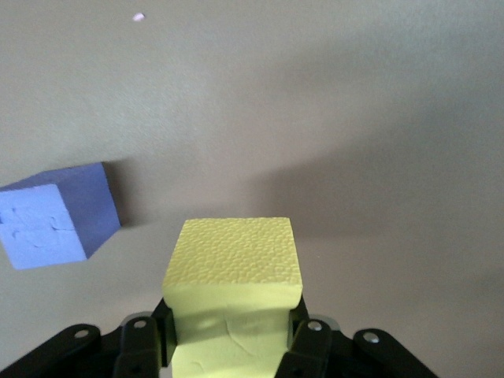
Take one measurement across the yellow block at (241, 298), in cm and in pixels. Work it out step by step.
Actual size: about 5.7 cm
Edges: (164, 298), (299, 298)
Size in the image = 299 - 164 = 135 px
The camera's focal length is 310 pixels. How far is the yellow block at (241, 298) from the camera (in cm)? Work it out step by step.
Depth = focal length * actual size / size in the image = 310 * 5.7 / 135 = 13.1 cm
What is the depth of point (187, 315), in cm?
12.9
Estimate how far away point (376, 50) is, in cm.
22.7
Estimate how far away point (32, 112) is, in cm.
24.9
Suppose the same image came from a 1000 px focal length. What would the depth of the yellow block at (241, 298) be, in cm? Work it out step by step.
Depth = focal length * actual size / size in the image = 1000 * 5.7 / 135 = 42.2 cm
